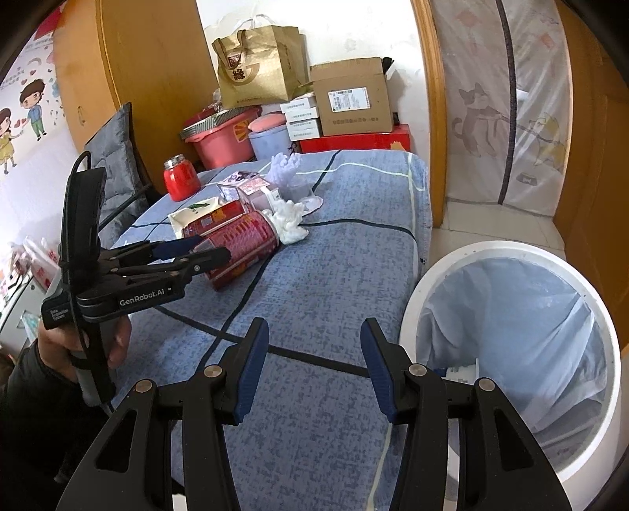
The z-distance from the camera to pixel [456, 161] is 101.2 centimetres.
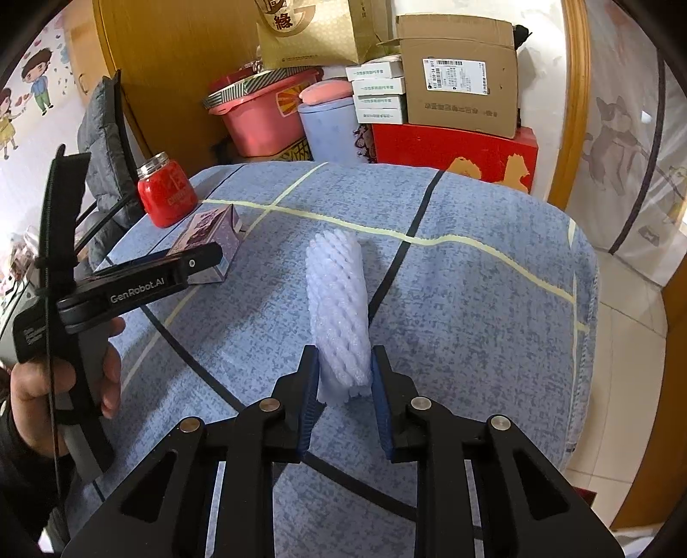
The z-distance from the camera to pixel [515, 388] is 11.3 centimetres.
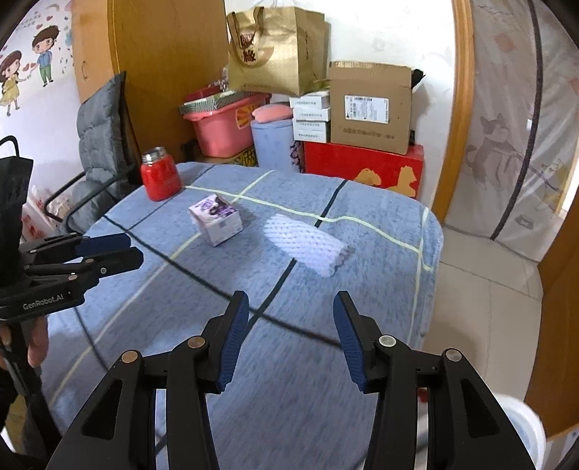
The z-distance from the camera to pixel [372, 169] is 67.2 centimetres.
